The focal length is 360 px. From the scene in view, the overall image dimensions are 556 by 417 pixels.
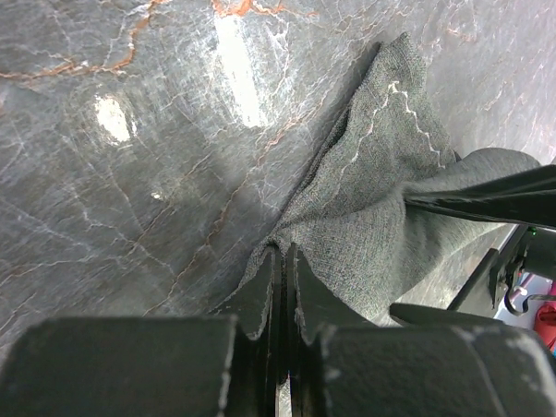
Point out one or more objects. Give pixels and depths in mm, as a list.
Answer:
- napkin (378, 180): 203 mm

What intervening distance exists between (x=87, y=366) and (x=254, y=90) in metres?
0.122

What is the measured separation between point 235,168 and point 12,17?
0.077 m

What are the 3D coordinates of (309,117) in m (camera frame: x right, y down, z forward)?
(0.014, -0.041, 0.162)

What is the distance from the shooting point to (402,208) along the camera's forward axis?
0.191 metres

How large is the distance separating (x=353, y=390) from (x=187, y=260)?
0.114 m

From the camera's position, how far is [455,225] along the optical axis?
0.213m

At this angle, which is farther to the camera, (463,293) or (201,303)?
(463,293)

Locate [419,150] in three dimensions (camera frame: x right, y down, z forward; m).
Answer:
(0.091, -0.037, 0.228)

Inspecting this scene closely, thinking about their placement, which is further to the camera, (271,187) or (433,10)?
(433,10)

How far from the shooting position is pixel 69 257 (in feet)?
0.358

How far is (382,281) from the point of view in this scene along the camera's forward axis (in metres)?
0.179

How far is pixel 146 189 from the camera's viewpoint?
0.120 meters

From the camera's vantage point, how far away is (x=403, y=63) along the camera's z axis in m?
0.186

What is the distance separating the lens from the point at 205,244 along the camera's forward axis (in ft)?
0.462

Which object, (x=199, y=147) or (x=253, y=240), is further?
(x=253, y=240)

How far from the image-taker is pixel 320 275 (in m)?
0.159

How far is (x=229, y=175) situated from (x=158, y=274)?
45 mm
